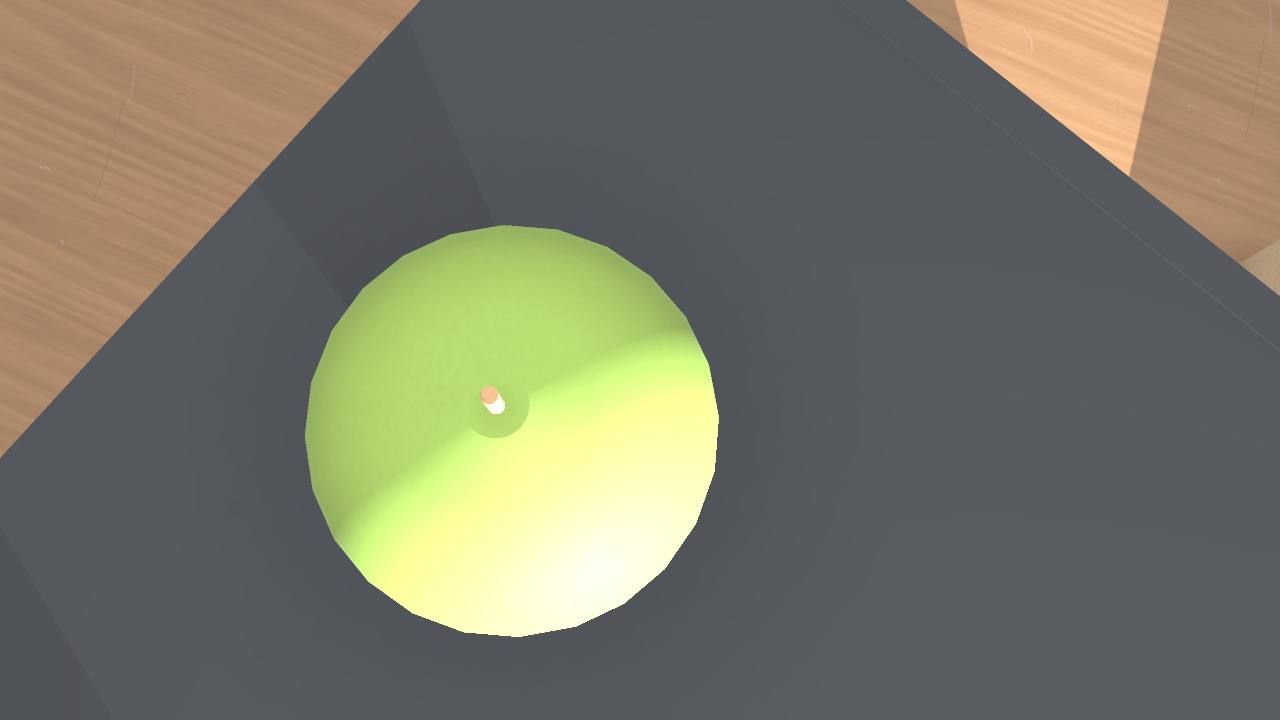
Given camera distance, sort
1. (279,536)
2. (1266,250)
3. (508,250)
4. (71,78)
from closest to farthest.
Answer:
(508,250) → (279,536) → (1266,250) → (71,78)

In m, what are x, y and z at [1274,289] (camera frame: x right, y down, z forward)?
(0.270, -0.030, 0.675)

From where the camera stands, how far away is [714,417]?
0.800ft

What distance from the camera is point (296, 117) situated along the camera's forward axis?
0.750 m

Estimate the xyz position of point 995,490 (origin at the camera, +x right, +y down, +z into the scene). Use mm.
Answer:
(62, 23, 279)

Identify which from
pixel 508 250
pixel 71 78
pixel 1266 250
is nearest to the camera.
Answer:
pixel 508 250

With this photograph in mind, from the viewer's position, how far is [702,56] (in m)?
0.292

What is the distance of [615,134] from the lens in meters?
0.289

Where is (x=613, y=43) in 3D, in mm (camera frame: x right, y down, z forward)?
(-5, -58, 292)

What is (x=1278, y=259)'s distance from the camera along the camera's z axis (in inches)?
26.75

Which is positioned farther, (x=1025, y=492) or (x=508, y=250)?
(x=1025, y=492)

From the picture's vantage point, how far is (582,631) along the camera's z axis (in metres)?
0.275

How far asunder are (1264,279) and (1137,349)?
0.449 m

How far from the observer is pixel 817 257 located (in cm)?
28.5

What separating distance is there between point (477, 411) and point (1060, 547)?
11.4cm

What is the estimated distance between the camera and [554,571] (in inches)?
8.92

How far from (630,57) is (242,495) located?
106mm

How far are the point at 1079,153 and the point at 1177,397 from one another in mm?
47

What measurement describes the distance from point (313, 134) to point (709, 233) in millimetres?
75

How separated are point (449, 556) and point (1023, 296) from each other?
0.119 m

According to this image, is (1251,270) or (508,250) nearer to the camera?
(508,250)

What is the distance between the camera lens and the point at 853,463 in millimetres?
280

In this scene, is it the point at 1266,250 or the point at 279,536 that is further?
the point at 1266,250
